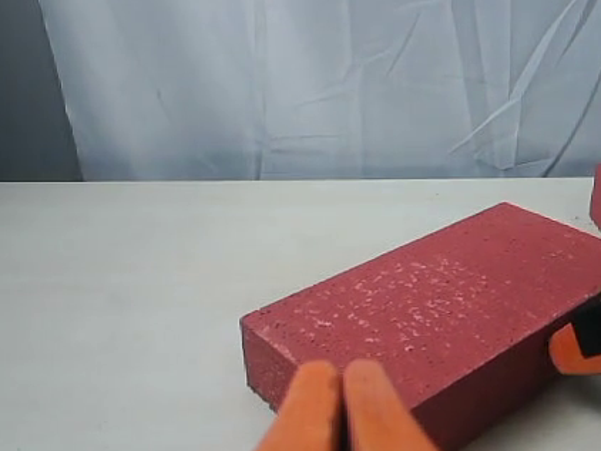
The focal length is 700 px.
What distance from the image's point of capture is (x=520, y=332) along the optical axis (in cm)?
37.6

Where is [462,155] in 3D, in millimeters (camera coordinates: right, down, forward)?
(168, -73, 723)

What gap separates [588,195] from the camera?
0.648 metres

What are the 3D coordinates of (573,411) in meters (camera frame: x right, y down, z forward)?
(0.155, 0.106, 0.392)

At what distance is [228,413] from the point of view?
405 mm

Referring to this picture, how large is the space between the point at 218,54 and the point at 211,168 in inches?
4.81

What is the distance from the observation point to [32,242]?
60.9cm

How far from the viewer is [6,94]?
30.00 inches

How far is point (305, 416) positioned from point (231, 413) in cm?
32.4

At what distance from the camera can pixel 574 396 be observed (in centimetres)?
40.3

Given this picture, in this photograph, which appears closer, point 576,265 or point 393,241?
point 576,265

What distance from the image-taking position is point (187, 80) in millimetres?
716

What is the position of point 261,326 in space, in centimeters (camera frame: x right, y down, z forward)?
(-2.2, 5.7, 39.8)

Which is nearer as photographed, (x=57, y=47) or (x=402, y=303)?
(x=402, y=303)

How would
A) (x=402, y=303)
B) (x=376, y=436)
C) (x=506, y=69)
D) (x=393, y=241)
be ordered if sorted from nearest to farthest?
(x=376, y=436), (x=402, y=303), (x=393, y=241), (x=506, y=69)

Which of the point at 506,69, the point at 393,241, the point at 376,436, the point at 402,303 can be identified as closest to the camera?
the point at 376,436

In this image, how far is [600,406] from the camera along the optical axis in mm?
395

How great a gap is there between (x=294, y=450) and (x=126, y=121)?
2.277 feet

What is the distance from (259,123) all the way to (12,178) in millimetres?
295

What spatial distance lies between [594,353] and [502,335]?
4.9 cm

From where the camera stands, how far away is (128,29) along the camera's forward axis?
0.699 metres

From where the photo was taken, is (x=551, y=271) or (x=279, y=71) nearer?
(x=551, y=271)

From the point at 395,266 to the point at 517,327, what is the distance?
94 mm
